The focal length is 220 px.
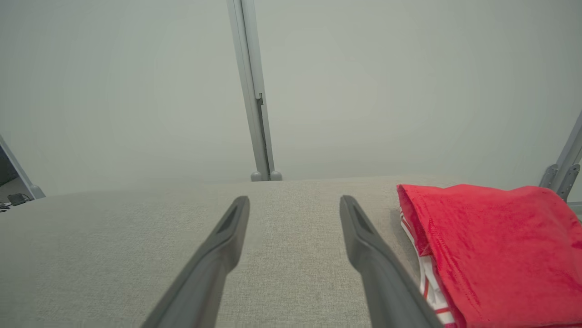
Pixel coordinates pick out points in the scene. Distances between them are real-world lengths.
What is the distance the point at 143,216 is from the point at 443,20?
84.2 centimetres

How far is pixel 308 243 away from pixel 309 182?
0.605 ft

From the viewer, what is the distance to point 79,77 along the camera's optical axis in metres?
0.706

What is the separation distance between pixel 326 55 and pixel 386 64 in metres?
0.172

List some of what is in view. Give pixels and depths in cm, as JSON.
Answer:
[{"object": "red fabric garment", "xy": [495, 246], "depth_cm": 20.9}]

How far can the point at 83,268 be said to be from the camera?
0.929 feet

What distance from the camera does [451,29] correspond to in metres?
0.580

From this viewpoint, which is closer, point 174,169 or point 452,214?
point 452,214

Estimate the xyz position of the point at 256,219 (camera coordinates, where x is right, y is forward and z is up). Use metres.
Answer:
(-0.053, 0.349, -0.059)

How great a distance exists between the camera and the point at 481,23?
22.33 inches

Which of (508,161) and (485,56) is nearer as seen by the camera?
(485,56)

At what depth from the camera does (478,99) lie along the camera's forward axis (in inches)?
25.74

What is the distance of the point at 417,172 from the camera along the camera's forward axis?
0.769 m

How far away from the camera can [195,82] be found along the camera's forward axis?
2.285 feet

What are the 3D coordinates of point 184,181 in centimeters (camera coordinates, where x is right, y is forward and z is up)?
(-41.0, 86.1, -0.1)

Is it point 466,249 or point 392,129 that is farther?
point 392,129

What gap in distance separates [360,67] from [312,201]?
0.471 meters

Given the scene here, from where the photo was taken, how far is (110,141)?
807 mm
